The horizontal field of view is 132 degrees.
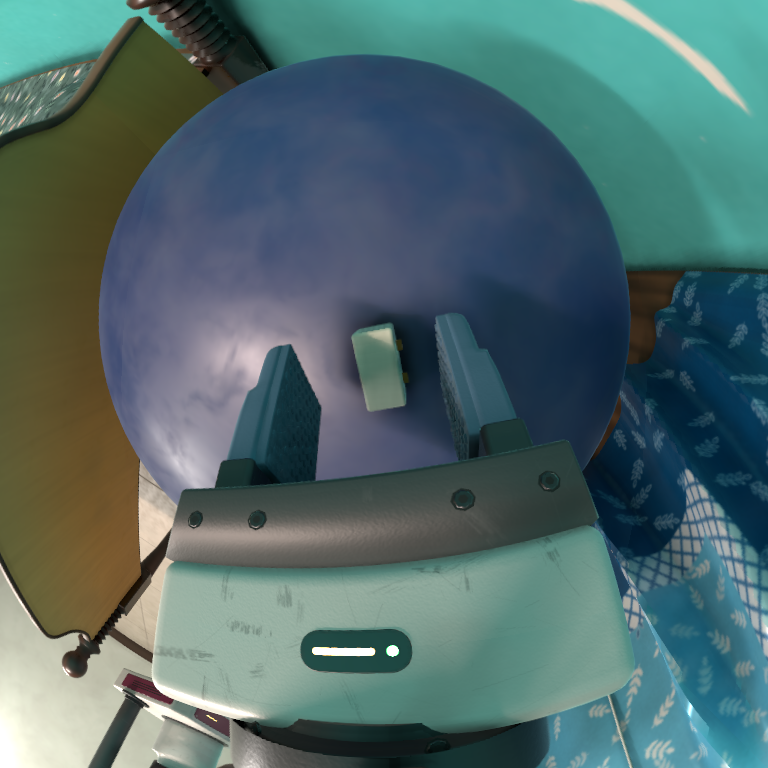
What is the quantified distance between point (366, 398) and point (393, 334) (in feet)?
0.102

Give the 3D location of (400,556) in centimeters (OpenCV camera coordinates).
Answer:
(0.3, 3.1, 5.5)

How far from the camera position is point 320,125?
0.139 m

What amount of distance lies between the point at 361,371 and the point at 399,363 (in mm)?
19

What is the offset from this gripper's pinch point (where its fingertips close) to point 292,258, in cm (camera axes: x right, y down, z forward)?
(-4.2, -5.7, 2.6)

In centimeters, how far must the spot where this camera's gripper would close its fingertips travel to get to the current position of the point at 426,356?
4.6

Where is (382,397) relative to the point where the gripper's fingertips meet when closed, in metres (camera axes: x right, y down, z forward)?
(0.004, 0.013, 0.018)

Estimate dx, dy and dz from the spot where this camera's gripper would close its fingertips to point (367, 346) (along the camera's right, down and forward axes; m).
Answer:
(-0.002, -0.009, 0.012)

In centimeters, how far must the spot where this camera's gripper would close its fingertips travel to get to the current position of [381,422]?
5.5

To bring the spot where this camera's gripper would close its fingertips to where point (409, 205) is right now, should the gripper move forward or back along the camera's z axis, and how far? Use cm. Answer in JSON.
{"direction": "forward", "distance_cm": 1.8}

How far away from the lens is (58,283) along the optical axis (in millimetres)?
247

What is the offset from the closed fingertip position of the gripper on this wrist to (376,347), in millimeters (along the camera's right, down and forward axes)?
(2, -9, 12)

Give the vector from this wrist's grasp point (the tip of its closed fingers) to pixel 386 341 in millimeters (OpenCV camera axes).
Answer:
(6, -11, 11)

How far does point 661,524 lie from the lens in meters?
0.272

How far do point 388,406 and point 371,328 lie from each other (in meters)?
0.037

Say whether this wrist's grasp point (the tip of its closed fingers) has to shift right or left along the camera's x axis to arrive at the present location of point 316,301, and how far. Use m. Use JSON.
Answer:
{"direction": "left", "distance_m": 0.029}

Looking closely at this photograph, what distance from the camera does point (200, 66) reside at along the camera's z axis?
0.264m

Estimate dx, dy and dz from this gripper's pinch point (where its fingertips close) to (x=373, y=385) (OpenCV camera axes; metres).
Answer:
(0.000, 0.008, 0.017)

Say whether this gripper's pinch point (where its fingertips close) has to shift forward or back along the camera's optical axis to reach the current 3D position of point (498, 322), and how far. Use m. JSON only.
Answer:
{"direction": "forward", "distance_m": 0.032}

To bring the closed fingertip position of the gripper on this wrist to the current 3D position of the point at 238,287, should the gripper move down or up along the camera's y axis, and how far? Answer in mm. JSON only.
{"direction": "up", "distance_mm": 45}
